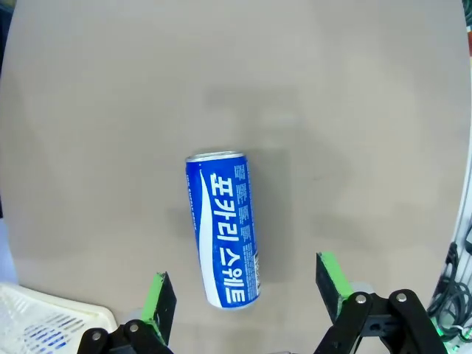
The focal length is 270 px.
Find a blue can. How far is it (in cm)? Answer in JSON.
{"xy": [218, 182], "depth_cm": 19.4}
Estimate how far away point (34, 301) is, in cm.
27.9
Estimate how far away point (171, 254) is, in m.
0.271
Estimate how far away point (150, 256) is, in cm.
27.4
